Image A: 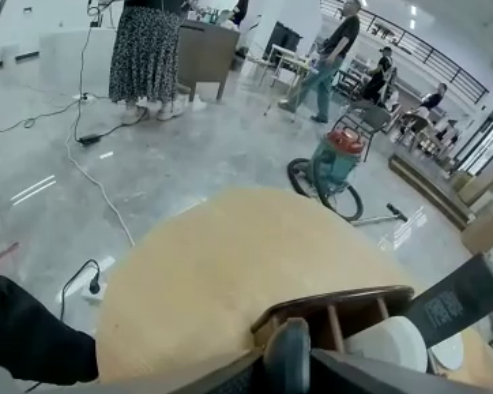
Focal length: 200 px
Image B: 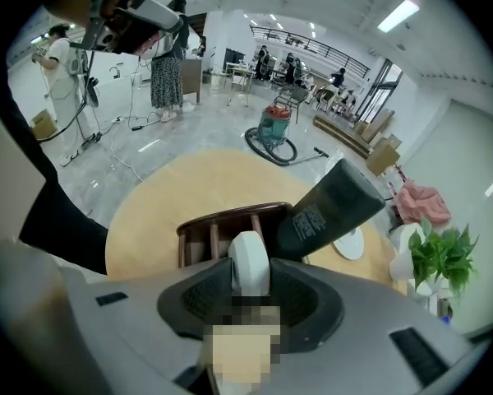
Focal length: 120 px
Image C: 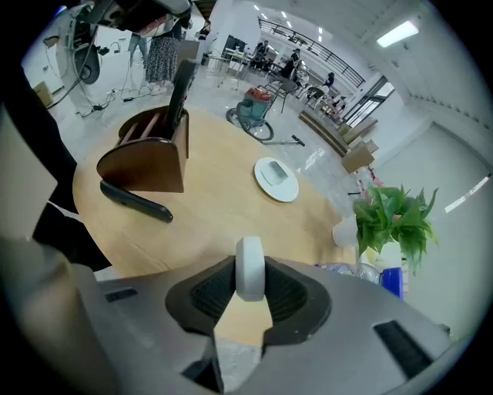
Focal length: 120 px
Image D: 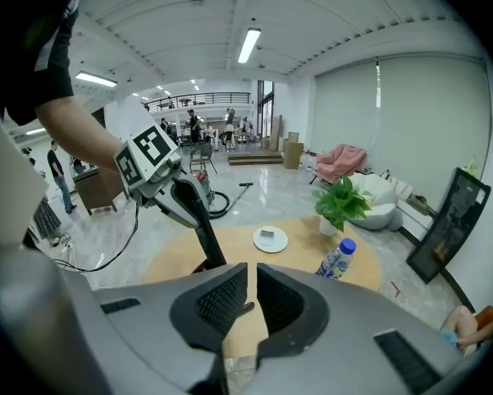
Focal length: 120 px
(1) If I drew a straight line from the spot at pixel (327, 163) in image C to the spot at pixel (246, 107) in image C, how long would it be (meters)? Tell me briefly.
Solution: Approximately 1.64 m.
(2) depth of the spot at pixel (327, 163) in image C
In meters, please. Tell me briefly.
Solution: Roughly 1.80 m.
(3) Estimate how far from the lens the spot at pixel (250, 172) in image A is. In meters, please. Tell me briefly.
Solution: Approximately 1.37 m.
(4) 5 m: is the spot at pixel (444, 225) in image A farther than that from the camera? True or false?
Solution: false
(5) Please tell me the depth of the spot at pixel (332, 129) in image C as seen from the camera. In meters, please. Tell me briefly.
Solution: Roughly 3.06 m.
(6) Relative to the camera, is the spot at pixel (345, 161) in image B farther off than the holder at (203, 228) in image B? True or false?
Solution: false
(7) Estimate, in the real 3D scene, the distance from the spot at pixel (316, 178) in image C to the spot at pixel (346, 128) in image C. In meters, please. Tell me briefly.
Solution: Best guess: 4.01 m.
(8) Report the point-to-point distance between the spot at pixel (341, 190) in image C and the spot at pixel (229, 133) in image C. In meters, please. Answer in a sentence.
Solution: I'd say 2.03 m.
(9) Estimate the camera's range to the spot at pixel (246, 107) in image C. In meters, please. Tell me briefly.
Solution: Roughly 1.08 m.
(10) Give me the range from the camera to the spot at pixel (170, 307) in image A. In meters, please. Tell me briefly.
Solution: Estimated at 0.21 m.
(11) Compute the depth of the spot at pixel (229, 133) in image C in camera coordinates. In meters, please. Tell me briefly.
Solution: About 0.35 m.
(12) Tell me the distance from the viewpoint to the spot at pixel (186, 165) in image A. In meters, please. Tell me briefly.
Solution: Somewhere near 1.24 m.
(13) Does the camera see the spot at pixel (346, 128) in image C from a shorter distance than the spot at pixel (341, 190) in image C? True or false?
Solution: false
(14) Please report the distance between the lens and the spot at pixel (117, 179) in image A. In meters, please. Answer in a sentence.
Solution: It's about 1.01 m away.
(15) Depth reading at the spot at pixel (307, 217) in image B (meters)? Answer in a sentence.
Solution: It's about 0.10 m away.
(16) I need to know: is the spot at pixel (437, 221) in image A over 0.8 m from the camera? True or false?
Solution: true
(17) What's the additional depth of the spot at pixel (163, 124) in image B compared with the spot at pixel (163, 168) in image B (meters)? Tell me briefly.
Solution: Around 0.96 m deeper.
